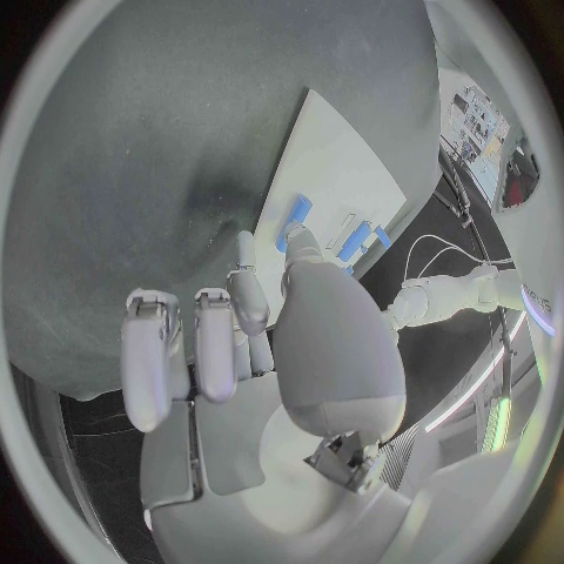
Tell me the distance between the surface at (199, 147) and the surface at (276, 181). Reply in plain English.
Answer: From the surface at (199, 147) to the surface at (276, 181) it is 6.1 centimetres.
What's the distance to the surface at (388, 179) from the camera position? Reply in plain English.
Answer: The range from the camera to the surface at (388, 179) is 19.3 centimetres.
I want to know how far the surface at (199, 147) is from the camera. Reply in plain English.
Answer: The surface at (199, 147) has a depth from the camera of 7.0 centimetres.
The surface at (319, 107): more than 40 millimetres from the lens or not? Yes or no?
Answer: yes
